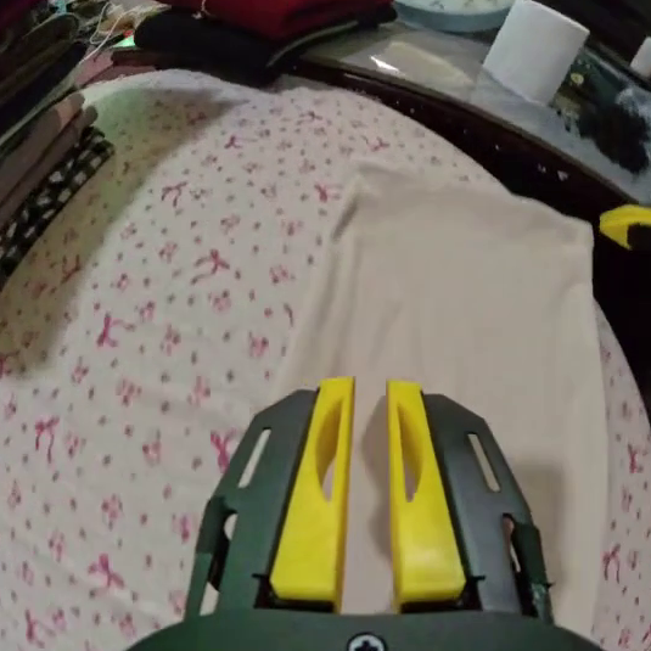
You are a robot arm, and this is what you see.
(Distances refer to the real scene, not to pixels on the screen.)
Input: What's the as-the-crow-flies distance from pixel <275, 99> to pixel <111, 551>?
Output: 0.514 m
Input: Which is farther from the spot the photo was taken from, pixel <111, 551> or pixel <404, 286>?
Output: pixel <404, 286>
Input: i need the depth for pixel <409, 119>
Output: 0.406 m
